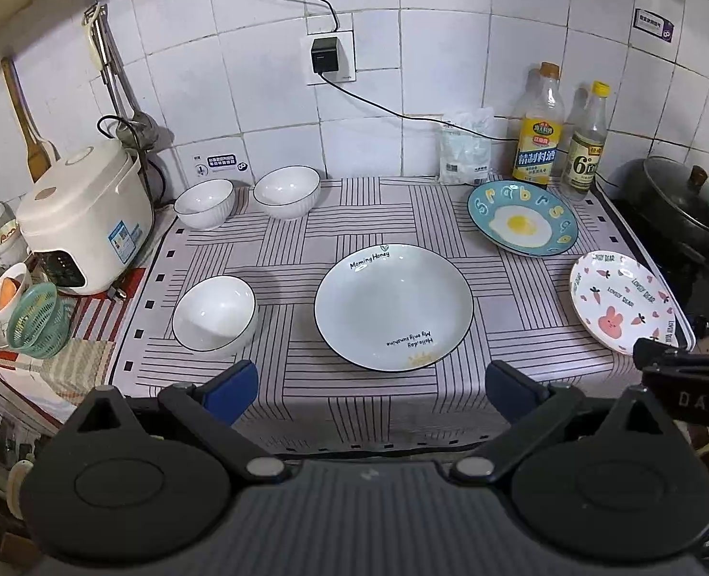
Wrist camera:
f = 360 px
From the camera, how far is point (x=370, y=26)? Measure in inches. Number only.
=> 17.9
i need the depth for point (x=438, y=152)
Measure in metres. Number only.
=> 0.641
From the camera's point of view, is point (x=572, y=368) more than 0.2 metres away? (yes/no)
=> yes
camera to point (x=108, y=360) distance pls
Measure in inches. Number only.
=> 18.1
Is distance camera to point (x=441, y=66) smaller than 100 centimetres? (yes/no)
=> yes
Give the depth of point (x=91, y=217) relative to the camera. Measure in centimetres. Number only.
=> 44.2
